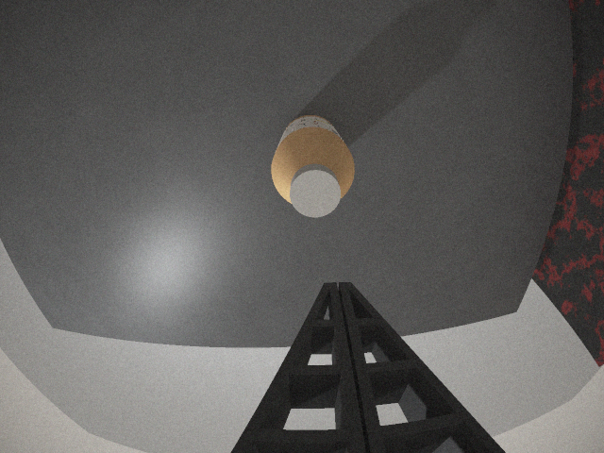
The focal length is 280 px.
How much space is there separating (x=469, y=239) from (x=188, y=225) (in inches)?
15.14

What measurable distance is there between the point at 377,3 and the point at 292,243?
29.9cm

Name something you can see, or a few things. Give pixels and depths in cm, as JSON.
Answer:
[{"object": "bottle", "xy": [312, 178], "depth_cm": 16.1}]

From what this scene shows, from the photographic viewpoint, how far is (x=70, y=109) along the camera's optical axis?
267 mm

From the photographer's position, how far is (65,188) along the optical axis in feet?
1.050

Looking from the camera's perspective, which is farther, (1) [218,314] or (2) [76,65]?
(1) [218,314]

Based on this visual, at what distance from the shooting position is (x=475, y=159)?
300 mm

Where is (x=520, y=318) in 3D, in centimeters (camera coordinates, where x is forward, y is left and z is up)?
(145.4, -147.5, -62.1)

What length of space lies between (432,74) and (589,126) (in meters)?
0.374

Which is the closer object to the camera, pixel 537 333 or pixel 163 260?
pixel 163 260

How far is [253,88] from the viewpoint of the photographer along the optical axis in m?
0.270

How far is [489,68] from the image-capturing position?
0.246m

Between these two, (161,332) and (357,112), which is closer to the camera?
(357,112)

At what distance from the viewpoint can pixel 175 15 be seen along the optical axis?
22.6 cm

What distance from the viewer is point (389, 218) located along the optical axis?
1.119ft

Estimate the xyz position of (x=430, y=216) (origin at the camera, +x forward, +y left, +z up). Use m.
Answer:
(0.339, -0.165, 0.013)

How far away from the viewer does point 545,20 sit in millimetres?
200

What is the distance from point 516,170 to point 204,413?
8.857ft
